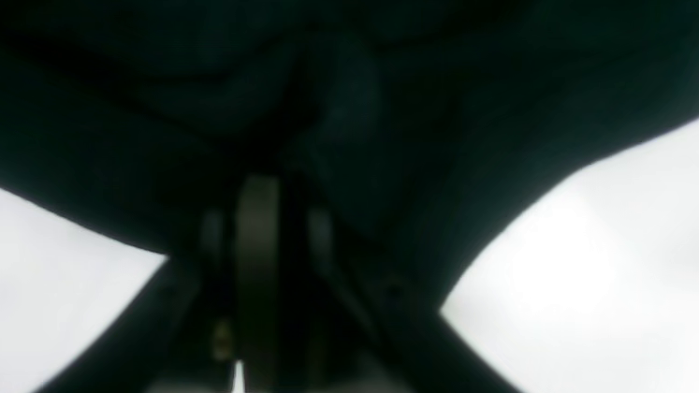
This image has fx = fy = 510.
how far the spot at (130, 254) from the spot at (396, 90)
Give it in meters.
0.102 m.
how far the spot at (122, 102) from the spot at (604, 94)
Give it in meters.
0.141 m.
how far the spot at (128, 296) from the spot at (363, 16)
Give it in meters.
0.118 m.
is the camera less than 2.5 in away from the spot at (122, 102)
No.
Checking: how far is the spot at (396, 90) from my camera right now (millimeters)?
155 mm.
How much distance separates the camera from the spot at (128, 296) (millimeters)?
168 mm.
